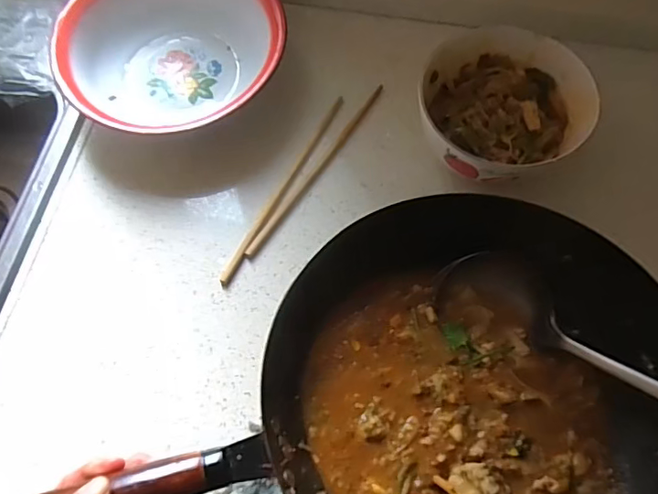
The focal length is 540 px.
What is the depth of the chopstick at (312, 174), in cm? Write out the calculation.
Opposite edges: (382, 90), (246, 257)
Physical span ≈ 21.7 cm
Span in the image = √((382 − 246)² + (257 − 90)²) = 215 px
Distance = focal length × physical span / span in the image = 540 × 21.7 / 215 = 54.5 cm
